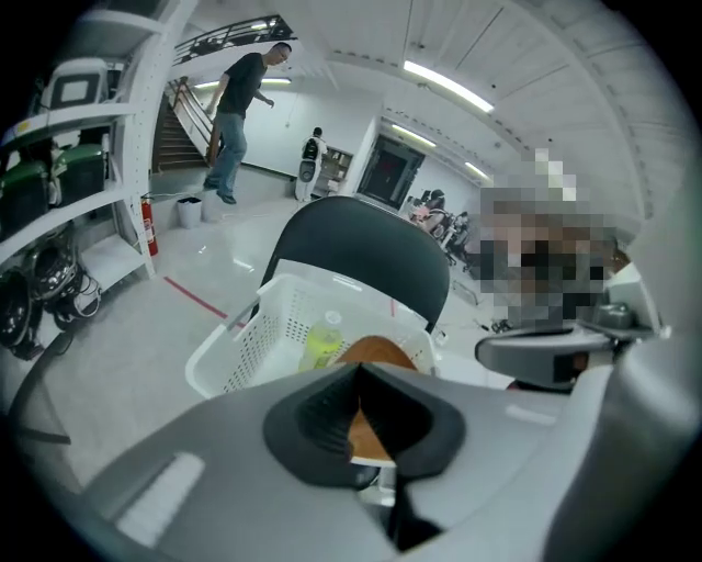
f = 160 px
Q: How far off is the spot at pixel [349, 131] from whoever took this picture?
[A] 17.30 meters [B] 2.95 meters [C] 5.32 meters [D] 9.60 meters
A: B
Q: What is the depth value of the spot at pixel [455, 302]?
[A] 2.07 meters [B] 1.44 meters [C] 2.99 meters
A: A
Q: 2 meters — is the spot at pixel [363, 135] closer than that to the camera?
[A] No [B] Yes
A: A
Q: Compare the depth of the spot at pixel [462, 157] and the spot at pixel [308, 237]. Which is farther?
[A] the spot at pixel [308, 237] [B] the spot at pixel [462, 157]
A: B
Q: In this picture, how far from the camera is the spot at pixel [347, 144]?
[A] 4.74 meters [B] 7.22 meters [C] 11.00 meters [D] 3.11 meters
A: D
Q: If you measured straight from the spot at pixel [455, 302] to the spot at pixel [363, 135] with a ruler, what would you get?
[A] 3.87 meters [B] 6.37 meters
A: A
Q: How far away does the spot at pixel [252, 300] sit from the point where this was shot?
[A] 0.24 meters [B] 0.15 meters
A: A
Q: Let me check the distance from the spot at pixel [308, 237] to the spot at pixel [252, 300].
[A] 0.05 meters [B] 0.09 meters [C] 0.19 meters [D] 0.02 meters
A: C
